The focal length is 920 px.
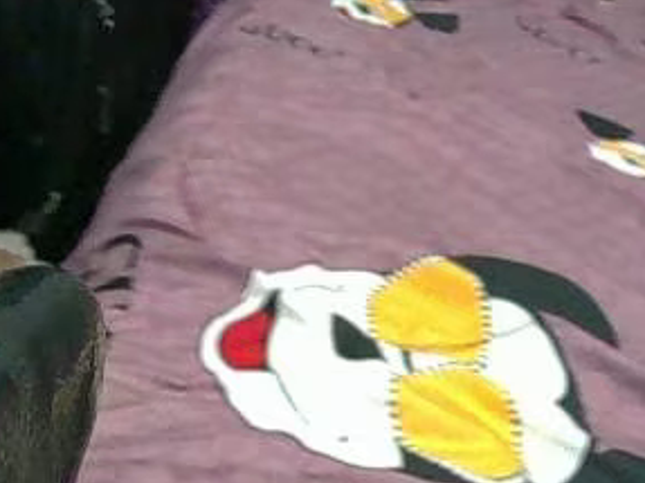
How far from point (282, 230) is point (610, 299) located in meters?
0.197

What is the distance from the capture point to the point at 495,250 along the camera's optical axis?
22.00 inches

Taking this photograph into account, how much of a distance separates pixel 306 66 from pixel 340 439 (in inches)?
17.69

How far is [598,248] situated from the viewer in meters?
0.591

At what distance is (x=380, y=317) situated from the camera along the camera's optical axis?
0.467 meters

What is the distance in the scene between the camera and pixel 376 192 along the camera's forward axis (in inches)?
23.39

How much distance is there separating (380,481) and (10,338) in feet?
0.948

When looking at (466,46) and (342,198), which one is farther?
(466,46)

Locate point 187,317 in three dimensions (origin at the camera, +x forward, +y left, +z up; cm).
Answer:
(44.8, 6.6, -3.8)

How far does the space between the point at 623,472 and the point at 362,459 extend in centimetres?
12.2

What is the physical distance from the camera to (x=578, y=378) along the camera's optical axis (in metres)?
0.452

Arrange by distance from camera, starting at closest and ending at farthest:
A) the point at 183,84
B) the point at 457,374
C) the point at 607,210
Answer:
the point at 457,374 → the point at 607,210 → the point at 183,84

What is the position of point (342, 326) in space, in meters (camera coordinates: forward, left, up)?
(0.453, -0.010, -0.043)

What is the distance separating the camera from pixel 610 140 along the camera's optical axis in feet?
2.529

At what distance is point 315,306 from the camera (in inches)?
18.30

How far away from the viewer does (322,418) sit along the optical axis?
1.277 ft

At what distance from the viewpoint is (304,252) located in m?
0.509

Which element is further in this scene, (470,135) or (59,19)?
(59,19)

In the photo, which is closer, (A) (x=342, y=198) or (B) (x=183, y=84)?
(A) (x=342, y=198)

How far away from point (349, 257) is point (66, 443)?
0.427 m

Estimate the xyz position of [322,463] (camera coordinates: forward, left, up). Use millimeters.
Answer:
(360, 0, -88)

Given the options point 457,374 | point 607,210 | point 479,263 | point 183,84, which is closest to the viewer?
point 457,374

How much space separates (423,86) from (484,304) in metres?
0.338
